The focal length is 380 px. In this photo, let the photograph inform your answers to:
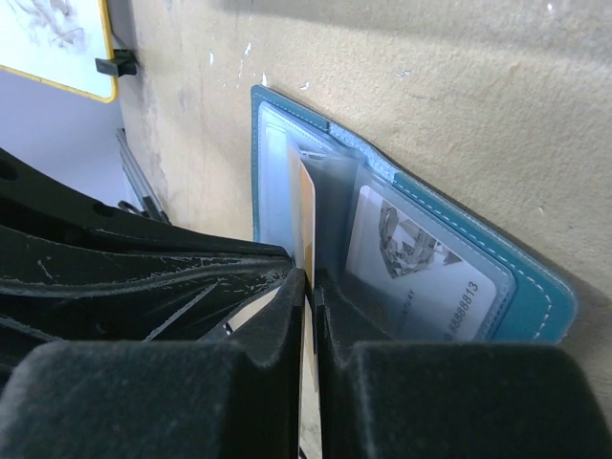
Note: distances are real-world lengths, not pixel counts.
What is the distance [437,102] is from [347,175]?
1.51 inches

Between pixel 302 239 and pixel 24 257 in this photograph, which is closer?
pixel 24 257

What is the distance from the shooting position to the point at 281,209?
0.575 feet

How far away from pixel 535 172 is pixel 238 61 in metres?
0.166

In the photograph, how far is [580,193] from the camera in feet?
0.258

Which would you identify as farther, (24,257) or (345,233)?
(345,233)

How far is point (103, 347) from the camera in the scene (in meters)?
0.034

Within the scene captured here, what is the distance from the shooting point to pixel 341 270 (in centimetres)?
14.5

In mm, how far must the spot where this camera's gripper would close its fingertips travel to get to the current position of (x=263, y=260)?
24

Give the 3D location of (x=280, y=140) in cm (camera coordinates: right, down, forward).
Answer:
(-1.4, -4.1, 16.2)

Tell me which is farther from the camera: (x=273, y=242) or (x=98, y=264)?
(x=273, y=242)

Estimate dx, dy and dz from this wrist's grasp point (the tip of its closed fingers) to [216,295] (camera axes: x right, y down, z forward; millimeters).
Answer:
(-39, 10, 9)

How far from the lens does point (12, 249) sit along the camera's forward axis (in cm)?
10.8

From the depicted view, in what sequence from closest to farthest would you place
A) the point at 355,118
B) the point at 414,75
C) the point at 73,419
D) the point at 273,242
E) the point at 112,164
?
the point at 73,419 < the point at 414,75 < the point at 355,118 < the point at 273,242 < the point at 112,164

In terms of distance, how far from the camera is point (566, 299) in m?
0.081

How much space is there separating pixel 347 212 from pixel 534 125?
0.218 feet

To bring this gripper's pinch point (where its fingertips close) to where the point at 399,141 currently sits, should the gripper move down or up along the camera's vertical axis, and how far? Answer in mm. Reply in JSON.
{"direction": "up", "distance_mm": 45}

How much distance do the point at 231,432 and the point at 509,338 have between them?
82 mm

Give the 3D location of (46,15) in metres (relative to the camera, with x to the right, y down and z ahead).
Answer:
(-0.281, -0.231, 0.392)

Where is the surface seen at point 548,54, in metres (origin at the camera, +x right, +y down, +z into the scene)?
(0.049, -0.038, 0.077)

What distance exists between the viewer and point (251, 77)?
192 millimetres

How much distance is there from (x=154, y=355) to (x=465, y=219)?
86 millimetres

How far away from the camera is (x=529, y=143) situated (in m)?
0.085

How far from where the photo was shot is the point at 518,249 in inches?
3.58

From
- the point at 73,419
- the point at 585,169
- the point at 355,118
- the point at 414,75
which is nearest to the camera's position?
the point at 73,419

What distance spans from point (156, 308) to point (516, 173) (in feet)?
0.427

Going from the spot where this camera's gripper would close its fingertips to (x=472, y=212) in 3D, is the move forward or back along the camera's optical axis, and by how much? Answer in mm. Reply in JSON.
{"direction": "back", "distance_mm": 48}
